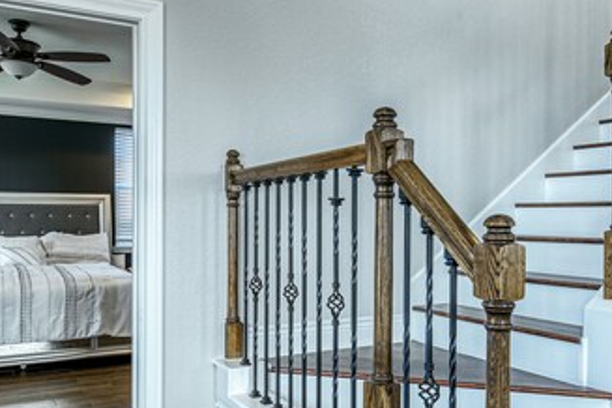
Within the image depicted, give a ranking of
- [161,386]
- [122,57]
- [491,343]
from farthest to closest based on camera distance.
[122,57] > [161,386] > [491,343]

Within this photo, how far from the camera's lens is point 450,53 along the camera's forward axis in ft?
10.8

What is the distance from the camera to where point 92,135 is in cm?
691

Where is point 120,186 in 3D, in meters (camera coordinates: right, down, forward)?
(-2.13, -0.20, 7.09)

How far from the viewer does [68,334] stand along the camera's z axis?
15.2ft

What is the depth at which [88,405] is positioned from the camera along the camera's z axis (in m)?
3.69

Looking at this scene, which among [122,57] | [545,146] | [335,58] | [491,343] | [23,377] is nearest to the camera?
[491,343]

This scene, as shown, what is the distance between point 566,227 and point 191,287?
1.81m

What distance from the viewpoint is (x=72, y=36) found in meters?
4.69

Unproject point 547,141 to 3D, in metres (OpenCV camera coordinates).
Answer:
(1.40, -0.36, 3.71)

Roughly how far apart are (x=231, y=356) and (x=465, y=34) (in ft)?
6.77

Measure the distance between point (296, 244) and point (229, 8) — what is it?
1.07 m

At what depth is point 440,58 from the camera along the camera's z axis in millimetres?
3257

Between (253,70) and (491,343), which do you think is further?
(253,70)

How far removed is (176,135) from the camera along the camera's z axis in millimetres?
2517

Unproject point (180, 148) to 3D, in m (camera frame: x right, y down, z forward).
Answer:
(-0.51, -0.22, 2.53)

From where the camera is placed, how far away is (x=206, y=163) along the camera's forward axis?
102 inches

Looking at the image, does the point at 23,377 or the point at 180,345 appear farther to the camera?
the point at 23,377

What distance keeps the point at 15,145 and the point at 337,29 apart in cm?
482

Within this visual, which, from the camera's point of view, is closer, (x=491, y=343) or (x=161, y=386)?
(x=491, y=343)

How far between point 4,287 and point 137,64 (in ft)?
9.16

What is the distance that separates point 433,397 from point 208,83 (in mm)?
1618

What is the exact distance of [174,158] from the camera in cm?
251
